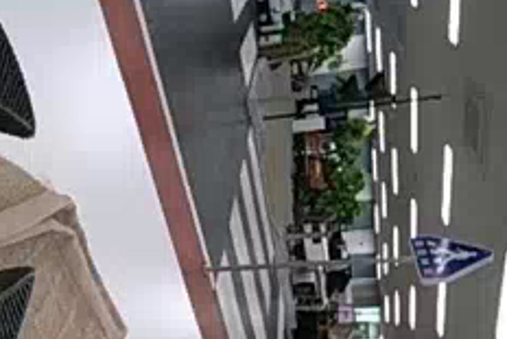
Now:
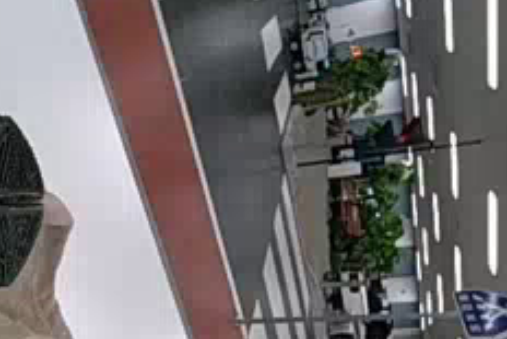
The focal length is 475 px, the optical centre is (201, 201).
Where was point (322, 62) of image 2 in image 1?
[288, 14]
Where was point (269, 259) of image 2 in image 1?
[236, 210]
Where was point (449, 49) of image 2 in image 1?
[413, 4]
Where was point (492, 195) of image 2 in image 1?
[448, 148]
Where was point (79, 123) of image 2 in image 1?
[79, 39]
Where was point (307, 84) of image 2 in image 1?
[272, 36]
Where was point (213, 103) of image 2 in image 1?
[180, 53]
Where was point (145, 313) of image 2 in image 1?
[140, 228]
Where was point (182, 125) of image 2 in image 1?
[150, 74]
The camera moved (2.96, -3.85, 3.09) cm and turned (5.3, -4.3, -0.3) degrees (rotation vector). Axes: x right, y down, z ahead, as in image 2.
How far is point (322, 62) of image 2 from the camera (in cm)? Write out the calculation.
Match in image 1: (288, 14)
Lens distortion: small
With the camera's turn undone = (288, 14) rotated by (-5.3, 4.3, 0.3) degrees = (323, 61)
Parallax in x = 323 − 322 = 1 px, too small to triangulate
Estimated depth ≈ 916.8 cm
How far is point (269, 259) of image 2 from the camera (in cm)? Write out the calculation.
Match in image 1: (236, 210)
Lens distortion: small
With the camera's turn undone = (236, 210) rotated by (-5.3, 4.3, 0.3) degrees = (272, 255)
Parallax in y = 255 − 259 = -4 px, too small to triangulate
Estimated depth ≈ 513.4 cm
